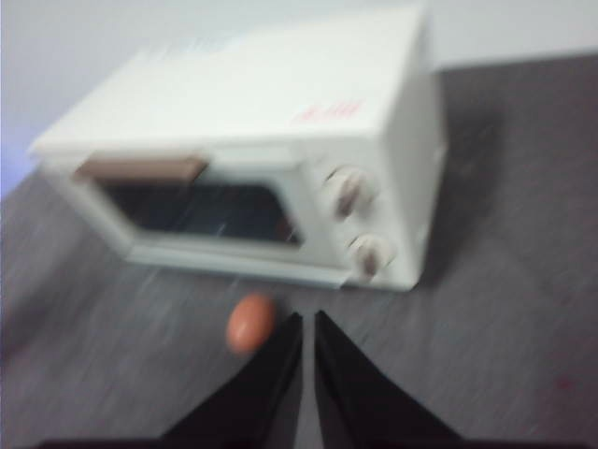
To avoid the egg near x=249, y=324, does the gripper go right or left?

right

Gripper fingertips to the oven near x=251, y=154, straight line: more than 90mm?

yes

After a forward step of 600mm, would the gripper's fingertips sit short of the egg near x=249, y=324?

no

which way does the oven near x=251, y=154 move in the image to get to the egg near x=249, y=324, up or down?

down

